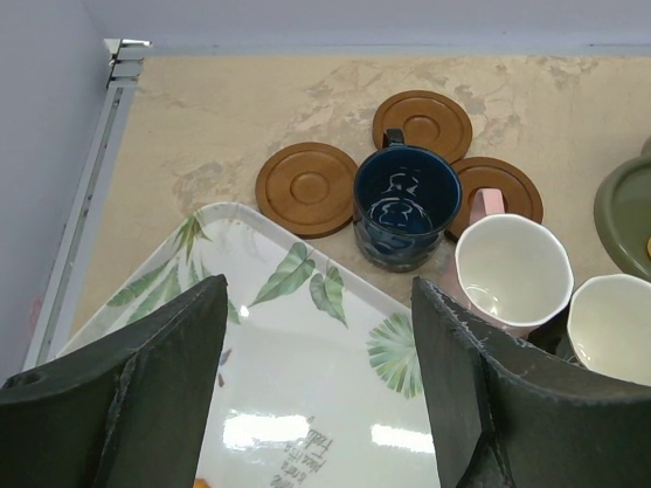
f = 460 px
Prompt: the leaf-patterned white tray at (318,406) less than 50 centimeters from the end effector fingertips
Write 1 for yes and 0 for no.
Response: 1

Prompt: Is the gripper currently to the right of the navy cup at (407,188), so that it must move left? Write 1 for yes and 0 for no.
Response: 0

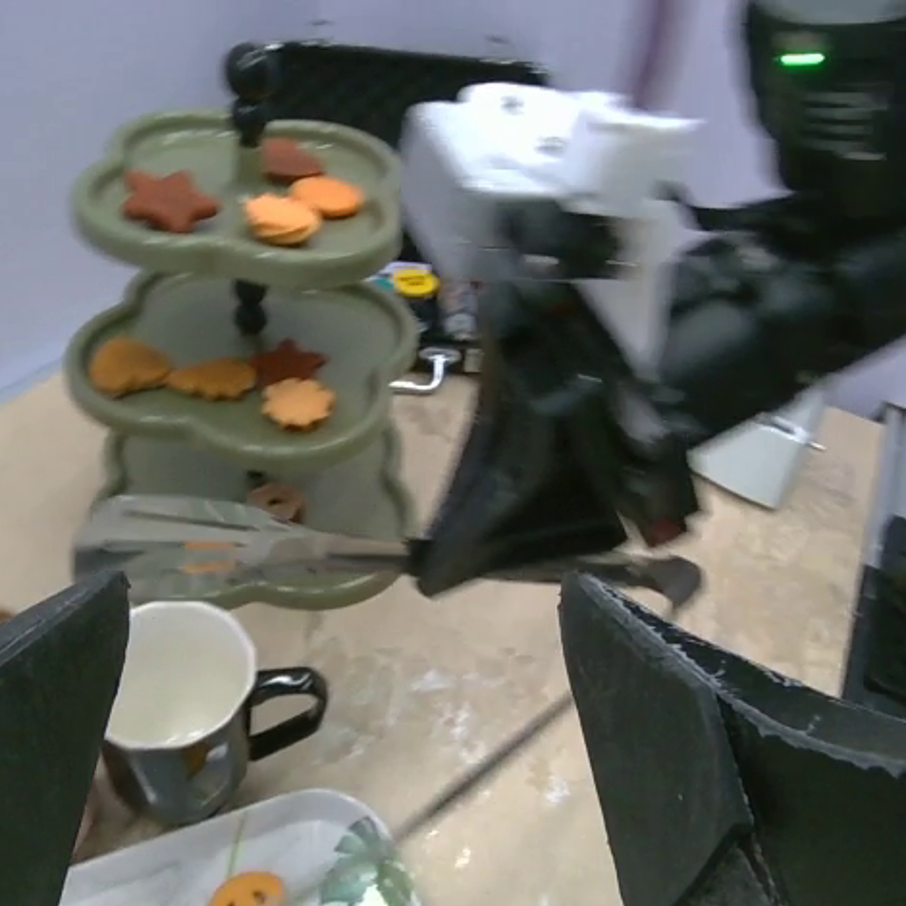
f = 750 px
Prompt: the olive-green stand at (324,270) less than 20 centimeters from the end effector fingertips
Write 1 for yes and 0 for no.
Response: 0

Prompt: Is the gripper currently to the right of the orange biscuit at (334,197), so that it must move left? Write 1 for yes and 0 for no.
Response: 1

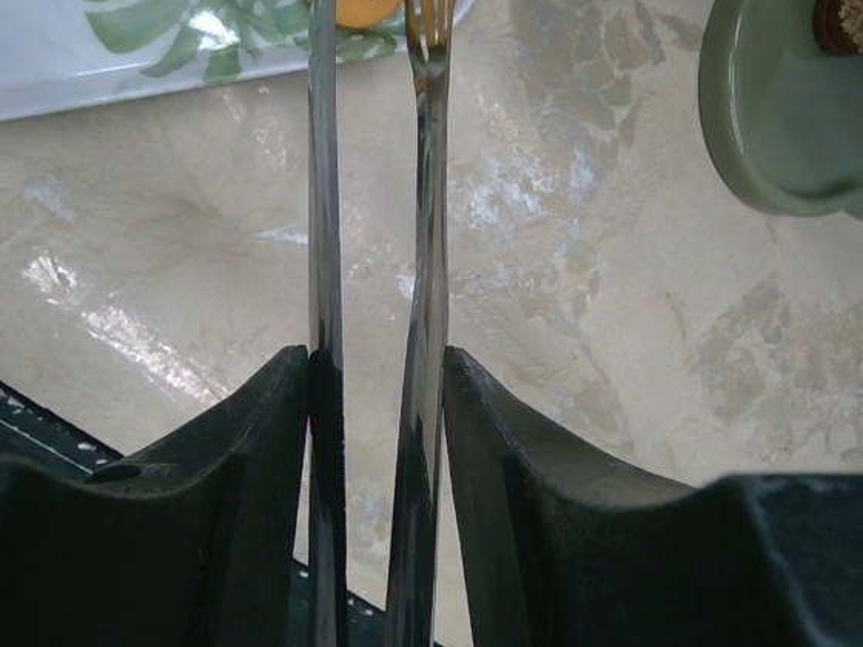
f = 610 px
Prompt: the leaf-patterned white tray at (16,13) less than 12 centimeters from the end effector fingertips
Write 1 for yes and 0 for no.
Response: 0

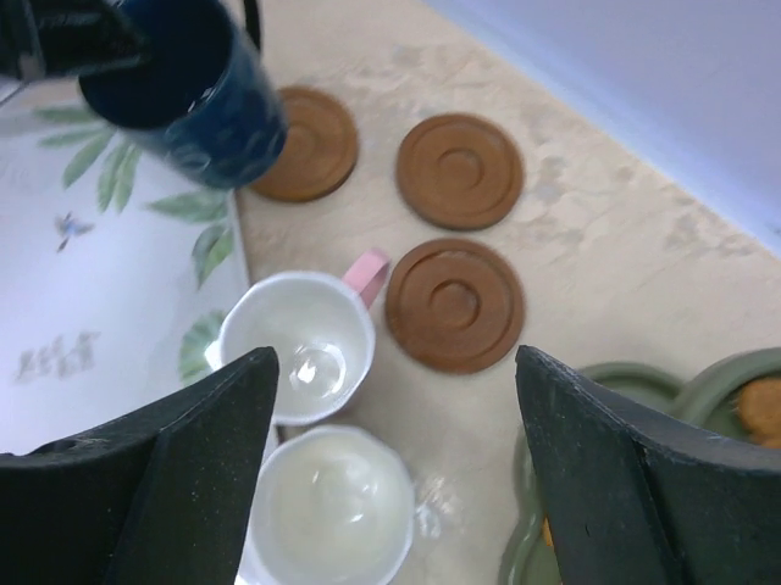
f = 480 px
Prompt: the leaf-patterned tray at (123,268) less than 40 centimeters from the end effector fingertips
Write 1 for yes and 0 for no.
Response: 1

